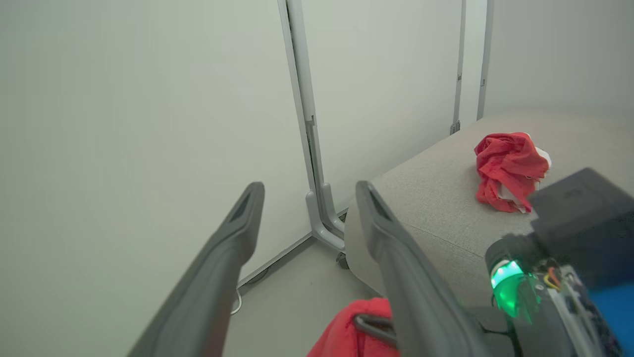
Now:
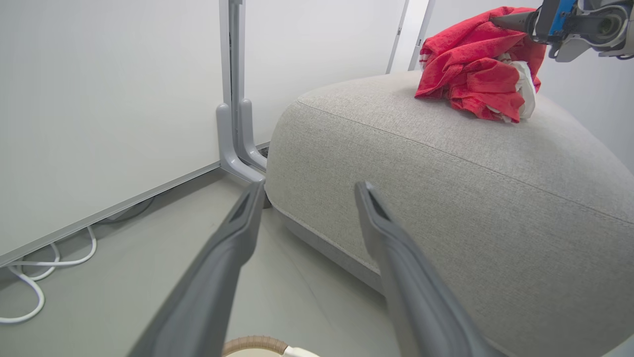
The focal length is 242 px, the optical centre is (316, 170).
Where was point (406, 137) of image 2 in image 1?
[434, 234]
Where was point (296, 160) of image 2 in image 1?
[362, 244]
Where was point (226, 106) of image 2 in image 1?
[312, 192]
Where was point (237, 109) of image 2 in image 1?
[320, 191]
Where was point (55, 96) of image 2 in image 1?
[220, 217]
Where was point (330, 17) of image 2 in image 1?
[384, 100]
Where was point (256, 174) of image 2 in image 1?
[339, 241]
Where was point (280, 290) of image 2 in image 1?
hidden
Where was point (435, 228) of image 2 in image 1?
[464, 303]
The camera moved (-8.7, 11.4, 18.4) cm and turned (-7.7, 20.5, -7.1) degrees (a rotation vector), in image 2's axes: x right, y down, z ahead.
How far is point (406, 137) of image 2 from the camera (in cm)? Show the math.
In image 1: (434, 234)
Lens distortion: small
Corrected for the turn = (434, 234) rotated by (7.7, -20.5, 7.1) degrees = (332, 203)
Disparity in x = 332 − 406 = -74 px
Pixels from centre = 332 − 316 = 16 px
Depth = (focal length × move right − pixels from centre × move ahead) ÷ disparity = (242 × (-8.7) − 16 × 18.4) ÷ (-74) = (-2105.4 − 294.4) ÷ (-74) = -2399.8 ÷ (-74) = 32.4 cm
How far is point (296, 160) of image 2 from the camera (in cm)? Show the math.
In image 1: (362, 244)
Lens distortion: small
Corrected for the turn = (362, 244) rotated by (7.7, -20.5, 7.1) degrees = (267, 209)
Disparity in y = 209 − 160 = 49 px
Pixels from centre = 209 − 170 = 39 px
Depth = (focal length × move down − pixels from centre × move ahead) ÷ disparity = (242 × 11.4 − 39 × 18.4) ÷ 49 = (2758.8 − 717.6) ÷ 49 = 2041.2 ÷ 49 = 41.7 cm
